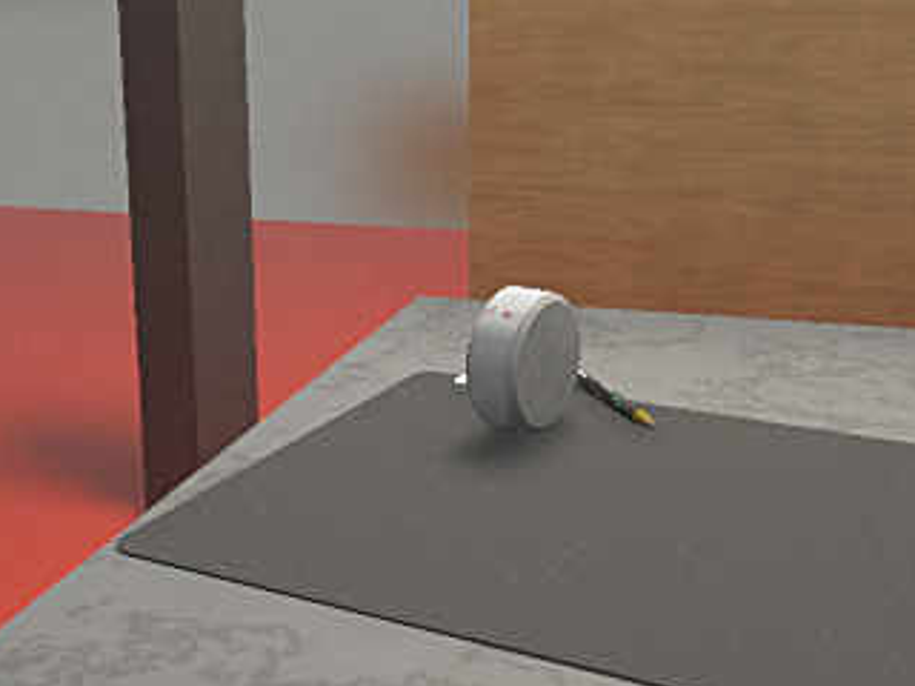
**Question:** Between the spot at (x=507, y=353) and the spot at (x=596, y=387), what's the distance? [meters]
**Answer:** 0.12

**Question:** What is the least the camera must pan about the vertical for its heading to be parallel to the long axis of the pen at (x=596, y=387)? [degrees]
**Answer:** 21

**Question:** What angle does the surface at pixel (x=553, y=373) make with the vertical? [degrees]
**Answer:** 0

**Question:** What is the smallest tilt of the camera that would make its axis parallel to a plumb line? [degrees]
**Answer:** 74

